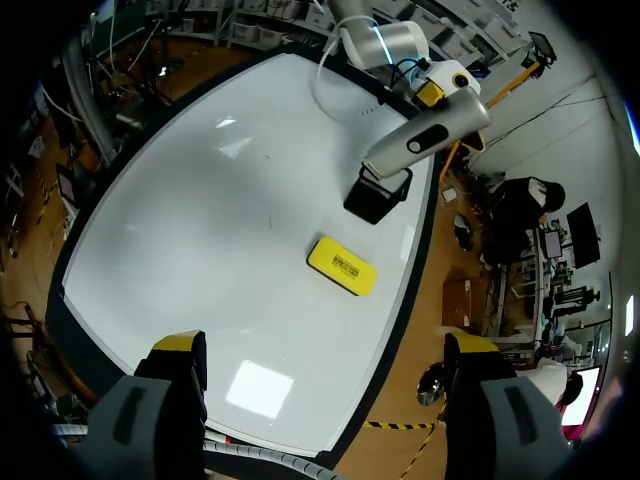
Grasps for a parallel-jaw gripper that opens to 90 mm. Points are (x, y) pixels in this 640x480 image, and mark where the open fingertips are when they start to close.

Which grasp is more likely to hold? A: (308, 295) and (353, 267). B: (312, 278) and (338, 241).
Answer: B

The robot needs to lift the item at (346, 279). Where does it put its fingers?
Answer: [[315, 281], [358, 253]]

